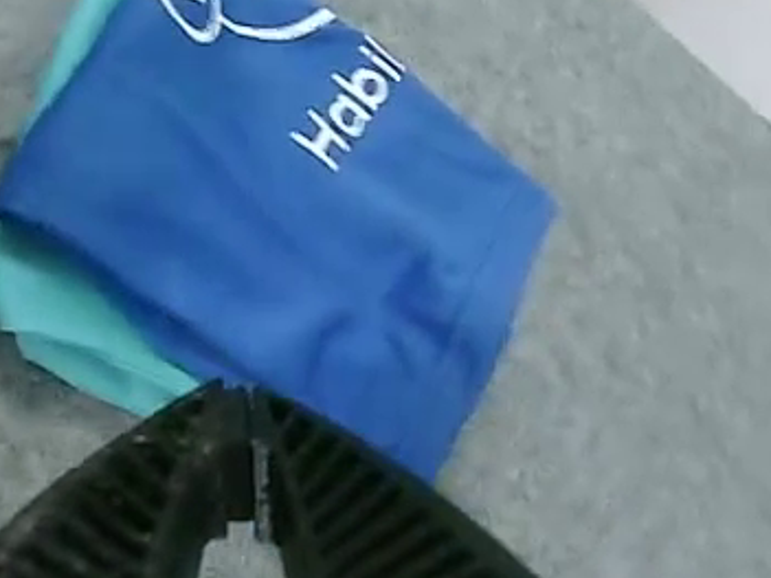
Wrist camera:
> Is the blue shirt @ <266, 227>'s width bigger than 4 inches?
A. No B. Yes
B. Yes
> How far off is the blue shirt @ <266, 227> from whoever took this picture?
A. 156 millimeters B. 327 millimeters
B. 327 millimeters
